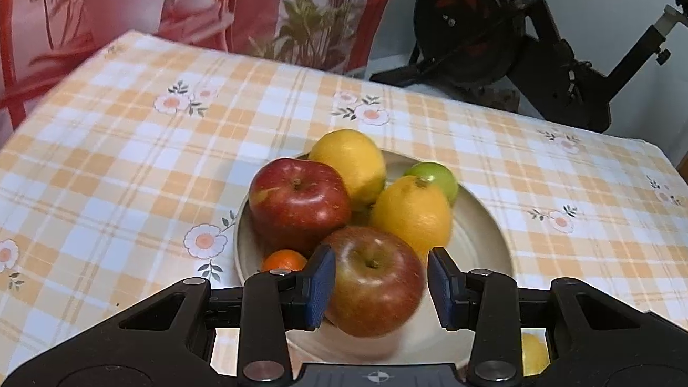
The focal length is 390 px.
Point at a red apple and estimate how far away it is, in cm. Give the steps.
Pixel: (298, 201)
Edges: (249, 204), (350, 211)
Apparent size = √((350 − 249)² + (211 − 204)²) = 101 px
True size ≈ 6.3 cm
Distance from the camera = focal length × true size / apparent size = 390 × 6.3 / 101 = 24.3 cm
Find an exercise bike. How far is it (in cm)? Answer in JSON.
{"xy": [473, 8], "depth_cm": 129.3}
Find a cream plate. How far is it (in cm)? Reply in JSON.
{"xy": [476, 243], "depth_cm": 30.0}
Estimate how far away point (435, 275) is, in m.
0.13
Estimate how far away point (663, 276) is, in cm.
33.0
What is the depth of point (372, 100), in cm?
45.2
